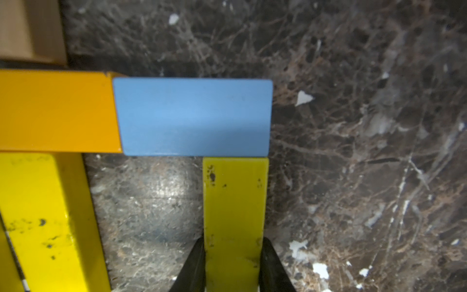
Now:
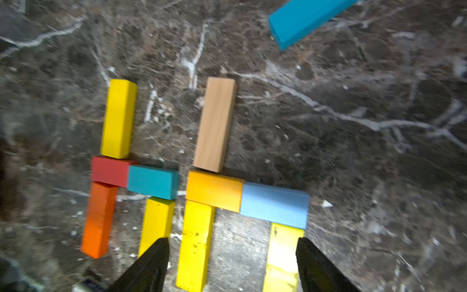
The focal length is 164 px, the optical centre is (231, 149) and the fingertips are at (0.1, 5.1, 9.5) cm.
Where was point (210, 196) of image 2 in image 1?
[38, 130]
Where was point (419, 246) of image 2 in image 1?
[438, 139]
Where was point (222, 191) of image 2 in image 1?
[65, 112]
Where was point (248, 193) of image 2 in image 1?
[134, 103]
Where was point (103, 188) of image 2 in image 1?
out of view
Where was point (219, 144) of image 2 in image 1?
out of view
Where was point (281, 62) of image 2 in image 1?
out of view
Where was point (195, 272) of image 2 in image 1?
[71, 286]
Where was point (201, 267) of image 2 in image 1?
[80, 275]
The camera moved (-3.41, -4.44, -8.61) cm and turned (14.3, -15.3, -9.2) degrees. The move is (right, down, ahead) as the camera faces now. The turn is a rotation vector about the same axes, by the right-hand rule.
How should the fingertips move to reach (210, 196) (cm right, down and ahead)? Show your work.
In image 1: (38, 130)
Lens distortion: small
Corrected for the turn = (38, 130) rotated by (-14.3, 15.3, 9.2) degrees = (122, 150)
Shift in x = 122 - 210 = -88 px
Pixels from centre = 122 - 231 = -109 px
Depth = (focal length * move right - pixels from centre * move ahead) / shift = (164 * (-3.41) - (-109) * (-8.61)) / (-88) = (-559.24 - 938.49) / (-88) = -1497.73 / (-88) = 17.0 cm
Right of the camera ≈ -2.2 cm
Down from the camera ≈ 4.5 cm
Offset = (right, down, depth) - fingertips = (-2.2, 4.5, 17.0) - (0.1, 5.1, 9.5) = (-2.3, -0.6, 7.5) cm
Between the fingers? no
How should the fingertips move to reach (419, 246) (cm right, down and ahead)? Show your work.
In image 1: (438, 139)
Lens distortion: small
Corrected for the turn = (438, 139) rotated by (-14.3, 15.3, 9.2) degrees = (632, 249)
Shift in x = 632 - 419 = 213 px
Pixels from centre = 632 - 231 = 401 px
Depth = (focal length * move right - pixels from centre * move ahead) / shift = (164 * (-3.41) - 401 * (-8.61)) / 213 = (-559.24 - (-3452.61)) / 213 = 2893.37 / 213 = 13.6 cm
Right of the camera ≈ 15.7 cm
Down from the camera ≈ 7.5 cm
Offset = (right, down, depth) - fingertips = (15.7, 7.5, 13.6) - (0.1, 5.1, 9.5) = (15.6, 2.4, 4.1) cm
Between the fingers? no
